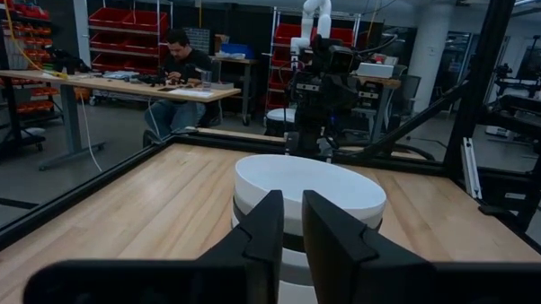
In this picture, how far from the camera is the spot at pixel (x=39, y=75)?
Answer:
240.4 cm.
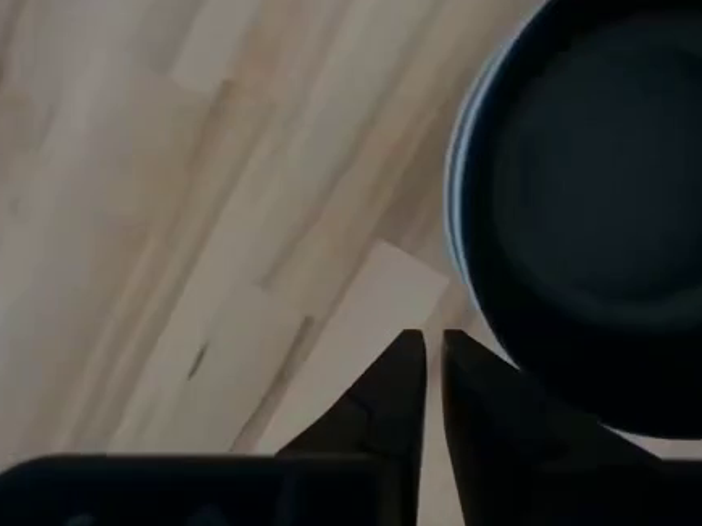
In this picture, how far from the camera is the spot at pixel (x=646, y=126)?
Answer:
20.8 cm.
